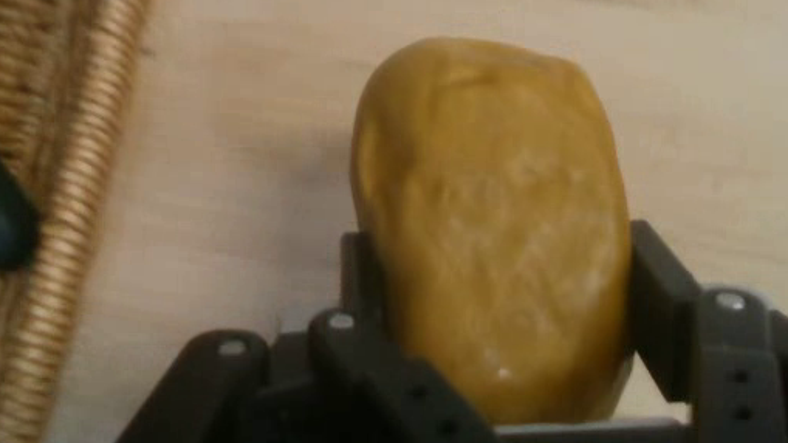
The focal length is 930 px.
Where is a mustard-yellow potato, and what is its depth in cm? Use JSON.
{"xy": [486, 180], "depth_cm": 16.1}
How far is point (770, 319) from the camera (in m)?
0.14
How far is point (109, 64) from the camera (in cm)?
23.3
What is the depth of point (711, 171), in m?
0.26
